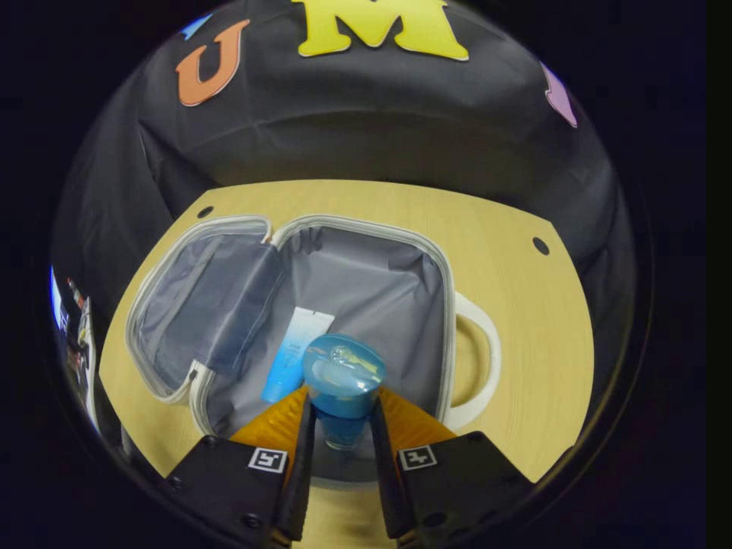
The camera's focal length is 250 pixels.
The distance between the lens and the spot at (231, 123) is 43.1 centimetres.
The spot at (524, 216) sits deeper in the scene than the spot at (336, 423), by 37.6 centimetres.
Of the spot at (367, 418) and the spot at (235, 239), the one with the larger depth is the spot at (235, 239).
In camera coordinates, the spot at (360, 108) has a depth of 46.0 centimetres.
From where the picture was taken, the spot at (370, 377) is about 9.5 centimetres away.
